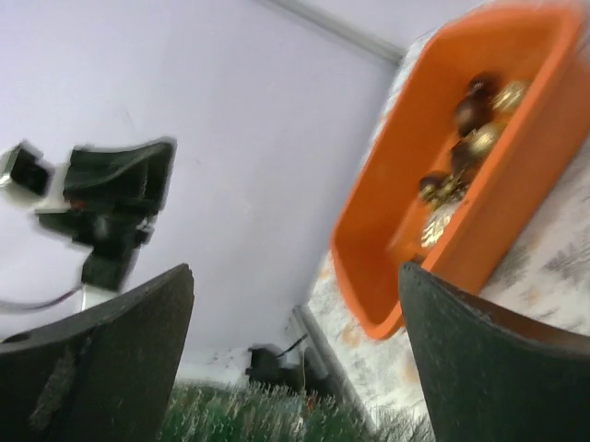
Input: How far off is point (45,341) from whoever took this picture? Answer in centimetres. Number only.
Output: 7.1
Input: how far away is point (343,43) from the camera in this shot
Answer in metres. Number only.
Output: 0.920
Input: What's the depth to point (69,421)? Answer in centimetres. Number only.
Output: 7.0
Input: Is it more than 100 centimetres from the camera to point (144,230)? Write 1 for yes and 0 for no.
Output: 0
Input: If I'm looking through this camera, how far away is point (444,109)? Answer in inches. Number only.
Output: 21.8
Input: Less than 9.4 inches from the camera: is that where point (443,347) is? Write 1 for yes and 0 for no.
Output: 1
